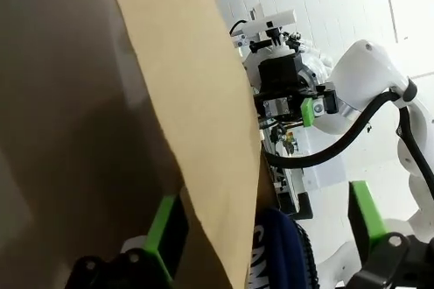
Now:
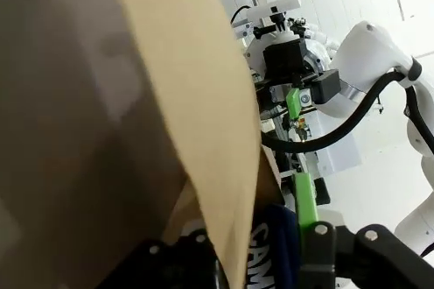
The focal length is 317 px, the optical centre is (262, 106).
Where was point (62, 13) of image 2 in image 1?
[81, 3]
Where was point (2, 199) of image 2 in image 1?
[13, 176]
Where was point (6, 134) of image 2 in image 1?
[22, 113]
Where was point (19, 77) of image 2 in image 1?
[38, 59]
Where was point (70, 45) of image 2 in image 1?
[86, 36]
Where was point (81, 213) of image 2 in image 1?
[87, 199]
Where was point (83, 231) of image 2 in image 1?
[87, 217]
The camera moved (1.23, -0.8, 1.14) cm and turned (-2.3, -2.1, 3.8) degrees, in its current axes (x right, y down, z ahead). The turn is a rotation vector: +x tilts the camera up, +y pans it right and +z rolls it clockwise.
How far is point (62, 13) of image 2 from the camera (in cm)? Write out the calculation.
Match in image 1: (81, 3)
Lens distortion: too large to triangulate
Estimated depth: about 18.8 cm
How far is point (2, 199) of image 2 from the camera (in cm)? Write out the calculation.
Match in image 1: (13, 176)
Lens distortion: too large to triangulate
Estimated depth: about 11.1 cm
